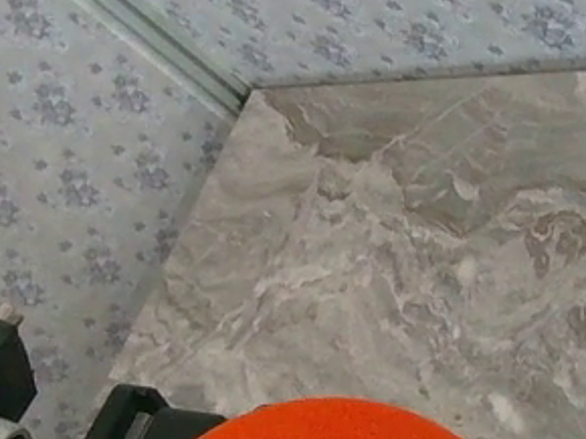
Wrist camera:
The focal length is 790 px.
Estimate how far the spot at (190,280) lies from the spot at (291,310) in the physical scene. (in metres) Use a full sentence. The distance separating the spot at (291,310) and the spot at (190,280) is roughly 0.156 metres.
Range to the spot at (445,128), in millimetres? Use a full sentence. From the lens, the spot at (445,128) is about 638 millimetres away.
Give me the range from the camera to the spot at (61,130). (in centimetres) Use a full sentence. The spot at (61,130) is at a depth of 80.7 centimetres.
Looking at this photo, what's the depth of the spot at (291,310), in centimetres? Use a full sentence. The spot at (291,310) lies at roughly 65.2 centimetres from the camera.
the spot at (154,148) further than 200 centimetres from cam no
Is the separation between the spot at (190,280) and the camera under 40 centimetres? no
